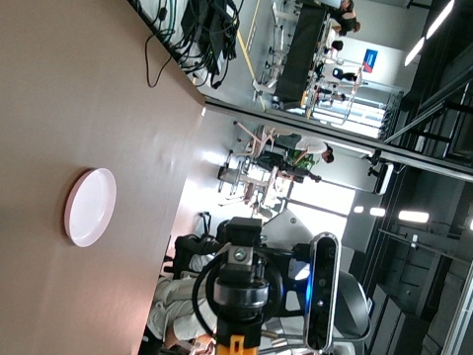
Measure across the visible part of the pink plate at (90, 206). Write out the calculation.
Physical size ≈ 18.4 cm
Edges: (77, 245), (102, 168)
Size in the image = √((102 − 77)² + (245 − 168)²) = 81 px
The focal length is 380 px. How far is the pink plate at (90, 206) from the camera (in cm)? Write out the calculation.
Depth = focal length × physical size ÷ size in the image = 380 × 18.4 ÷ 81 = 86.3 cm
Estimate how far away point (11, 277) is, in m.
0.691
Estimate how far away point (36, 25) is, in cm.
58.0
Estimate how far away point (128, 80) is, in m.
0.897
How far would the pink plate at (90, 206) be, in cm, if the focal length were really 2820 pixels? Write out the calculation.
Depth = focal length × physical size ÷ size in the image = 2820 × 18.4 ÷ 81 = 640.6 cm
